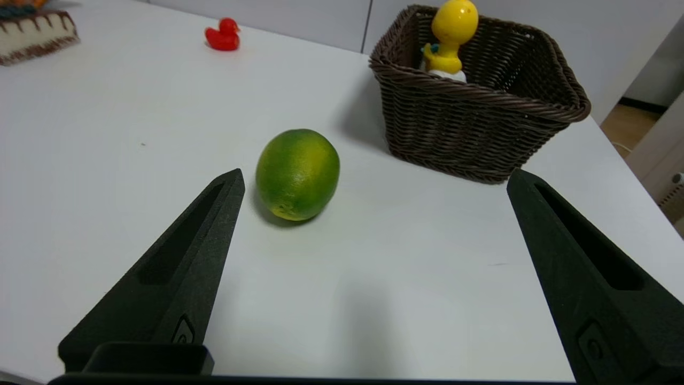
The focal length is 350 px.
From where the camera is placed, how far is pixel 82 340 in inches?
2.54

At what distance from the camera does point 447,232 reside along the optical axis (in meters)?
0.308

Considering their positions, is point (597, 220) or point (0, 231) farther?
point (597, 220)

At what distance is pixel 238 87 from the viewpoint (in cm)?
44.4

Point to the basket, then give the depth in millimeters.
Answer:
(480,129), 315 millimeters

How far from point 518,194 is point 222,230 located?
3.89 inches

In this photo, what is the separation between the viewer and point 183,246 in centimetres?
9.1

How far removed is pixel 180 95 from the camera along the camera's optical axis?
40.7 centimetres

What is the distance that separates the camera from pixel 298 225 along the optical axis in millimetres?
285

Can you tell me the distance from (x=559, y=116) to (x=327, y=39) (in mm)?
438

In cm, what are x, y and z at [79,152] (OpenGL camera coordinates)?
(-23.6, 4.0, -30.7)

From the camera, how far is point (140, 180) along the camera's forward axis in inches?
11.57

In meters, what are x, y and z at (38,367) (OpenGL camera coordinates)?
(-0.160, -0.089, -0.181)

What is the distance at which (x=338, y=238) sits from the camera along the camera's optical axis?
28.2 cm

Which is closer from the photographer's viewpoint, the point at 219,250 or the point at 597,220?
the point at 219,250

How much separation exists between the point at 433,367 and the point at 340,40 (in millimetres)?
543

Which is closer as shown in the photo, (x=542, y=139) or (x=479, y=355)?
(x=479, y=355)

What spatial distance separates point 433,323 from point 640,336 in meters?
0.182
